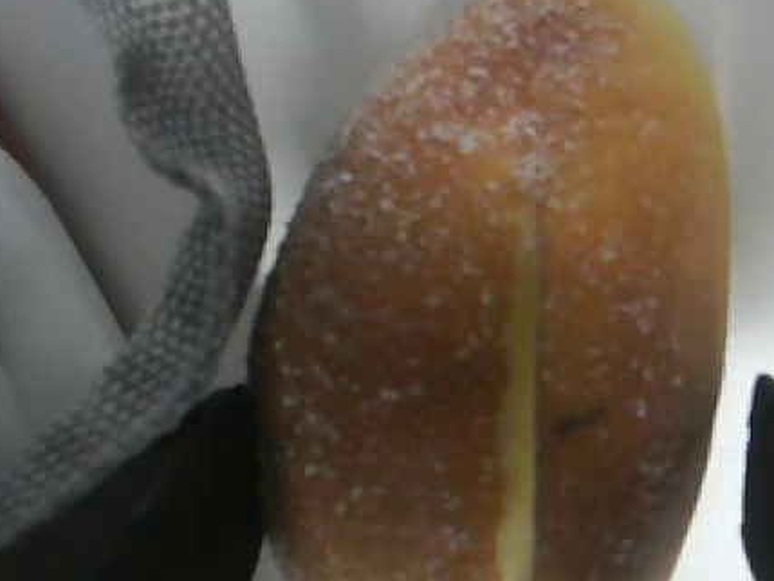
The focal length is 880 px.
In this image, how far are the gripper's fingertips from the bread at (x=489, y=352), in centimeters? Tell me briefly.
From the end effector fingertips to the bread at (x=489, y=352) it is 2.7 centimeters.
